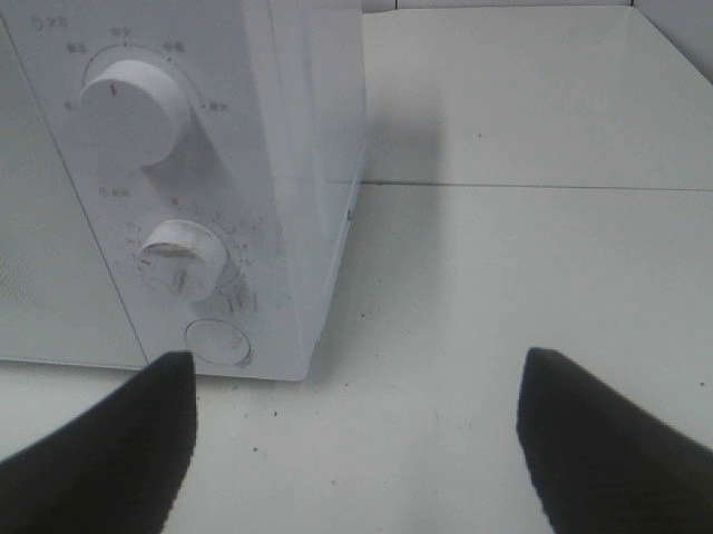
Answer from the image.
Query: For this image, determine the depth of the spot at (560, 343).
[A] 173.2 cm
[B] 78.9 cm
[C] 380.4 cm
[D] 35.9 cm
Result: [D]
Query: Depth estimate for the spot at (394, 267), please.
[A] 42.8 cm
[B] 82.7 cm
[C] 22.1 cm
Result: [A]
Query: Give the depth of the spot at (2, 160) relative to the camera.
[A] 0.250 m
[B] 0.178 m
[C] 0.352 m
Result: [A]
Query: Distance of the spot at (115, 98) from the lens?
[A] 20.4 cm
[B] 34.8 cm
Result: [A]
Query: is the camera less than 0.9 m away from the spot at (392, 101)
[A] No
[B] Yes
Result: [B]
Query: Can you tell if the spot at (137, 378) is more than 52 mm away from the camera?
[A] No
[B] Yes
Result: [B]
